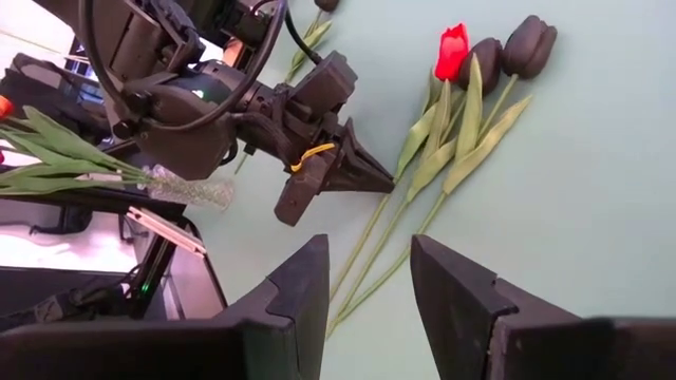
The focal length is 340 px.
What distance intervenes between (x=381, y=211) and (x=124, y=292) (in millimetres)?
646

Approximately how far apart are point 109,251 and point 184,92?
3.54 m

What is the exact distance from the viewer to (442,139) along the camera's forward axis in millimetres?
314

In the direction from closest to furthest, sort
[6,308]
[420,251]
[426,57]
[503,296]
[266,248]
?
1. [503,296]
2. [420,251]
3. [426,57]
4. [266,248]
5. [6,308]

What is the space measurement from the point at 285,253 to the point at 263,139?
0.20 meters

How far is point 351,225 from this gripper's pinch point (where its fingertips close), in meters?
0.27

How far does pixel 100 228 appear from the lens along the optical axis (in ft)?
10.52

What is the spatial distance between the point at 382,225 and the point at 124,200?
478 mm

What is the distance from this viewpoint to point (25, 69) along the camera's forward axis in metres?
1.74

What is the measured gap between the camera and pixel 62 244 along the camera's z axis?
2.87m

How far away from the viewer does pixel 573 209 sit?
0.799 ft

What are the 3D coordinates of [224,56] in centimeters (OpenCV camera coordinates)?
(-23.8, -26.5, 67.6)

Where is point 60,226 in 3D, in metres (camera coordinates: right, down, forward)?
(-2.473, 0.316, 2.957)

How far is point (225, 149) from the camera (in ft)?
0.82

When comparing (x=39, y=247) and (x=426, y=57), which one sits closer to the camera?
(x=426, y=57)

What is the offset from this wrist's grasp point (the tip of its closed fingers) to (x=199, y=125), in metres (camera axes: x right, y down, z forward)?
(-0.111, -0.064, 0.128)

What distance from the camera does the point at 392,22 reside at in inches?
15.73

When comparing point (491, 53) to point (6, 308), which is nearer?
point (491, 53)

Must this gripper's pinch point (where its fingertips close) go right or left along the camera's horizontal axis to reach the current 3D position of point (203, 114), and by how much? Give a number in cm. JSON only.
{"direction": "left", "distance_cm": 10.9}

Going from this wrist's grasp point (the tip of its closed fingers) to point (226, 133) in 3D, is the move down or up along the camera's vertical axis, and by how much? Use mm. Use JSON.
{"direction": "up", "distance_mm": 59}

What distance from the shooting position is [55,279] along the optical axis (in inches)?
83.18

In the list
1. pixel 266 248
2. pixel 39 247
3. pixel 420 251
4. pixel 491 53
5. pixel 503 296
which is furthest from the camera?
pixel 39 247

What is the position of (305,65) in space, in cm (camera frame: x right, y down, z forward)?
(-5.6, -18.0, 49.6)

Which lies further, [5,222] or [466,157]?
[5,222]

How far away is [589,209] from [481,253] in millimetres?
83

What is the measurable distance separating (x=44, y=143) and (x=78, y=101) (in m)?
1.89

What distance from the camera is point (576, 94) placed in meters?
0.26
